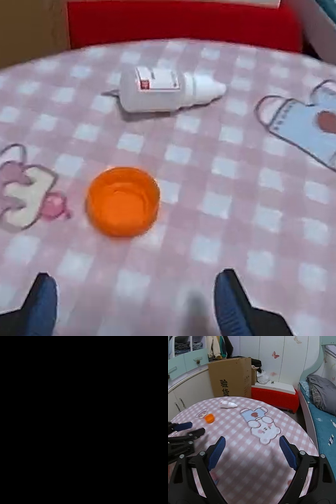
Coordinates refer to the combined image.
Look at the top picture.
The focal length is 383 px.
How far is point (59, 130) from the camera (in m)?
0.20
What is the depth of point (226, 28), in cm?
107.9
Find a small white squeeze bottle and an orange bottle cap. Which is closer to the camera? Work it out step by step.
Small white squeeze bottle: pixel (167, 88), depth: about 18.9 cm
Orange bottle cap: pixel (124, 200), depth: about 15.6 cm
Compare the depths: 15.6 < 18.9
Closer: orange bottle cap
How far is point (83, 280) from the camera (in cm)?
14.5
